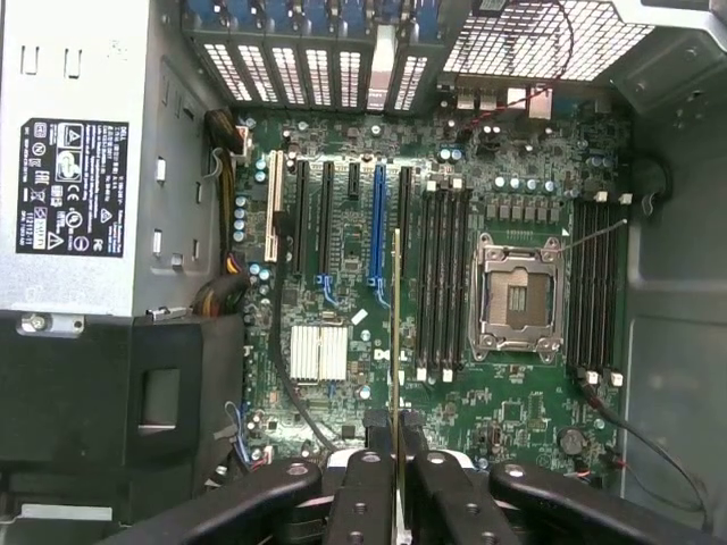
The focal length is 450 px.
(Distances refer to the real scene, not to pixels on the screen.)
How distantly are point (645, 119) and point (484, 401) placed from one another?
25.9 cm

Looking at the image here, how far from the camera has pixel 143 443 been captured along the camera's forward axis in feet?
0.706

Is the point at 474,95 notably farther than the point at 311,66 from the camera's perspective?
Yes

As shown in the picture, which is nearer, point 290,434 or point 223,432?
point 223,432

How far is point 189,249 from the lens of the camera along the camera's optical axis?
0.288 meters

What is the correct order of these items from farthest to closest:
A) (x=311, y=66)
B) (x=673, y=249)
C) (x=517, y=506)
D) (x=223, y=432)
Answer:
(x=673, y=249)
(x=311, y=66)
(x=223, y=432)
(x=517, y=506)

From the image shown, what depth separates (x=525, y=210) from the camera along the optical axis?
14.11 inches

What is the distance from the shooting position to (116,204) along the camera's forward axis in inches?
8.31

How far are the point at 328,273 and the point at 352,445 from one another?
13.9 centimetres

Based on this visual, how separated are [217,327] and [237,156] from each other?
140 millimetres

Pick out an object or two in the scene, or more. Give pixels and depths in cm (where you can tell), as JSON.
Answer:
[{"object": "motherboard", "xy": [340, 308], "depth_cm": 35.9}, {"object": "ram", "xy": [395, 319]}, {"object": "processor socket", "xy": [519, 299], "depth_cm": 36.2}]

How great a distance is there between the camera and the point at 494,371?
362 mm

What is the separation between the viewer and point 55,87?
0.209 metres

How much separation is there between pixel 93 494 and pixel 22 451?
0.038 metres

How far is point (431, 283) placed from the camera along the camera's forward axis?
359 mm

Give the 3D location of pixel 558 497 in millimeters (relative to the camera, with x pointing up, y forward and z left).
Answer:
(-45, 91, -40)

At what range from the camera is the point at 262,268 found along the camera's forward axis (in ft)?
1.163

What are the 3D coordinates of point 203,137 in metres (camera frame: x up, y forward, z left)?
(0.096, 0.305, 0.108)
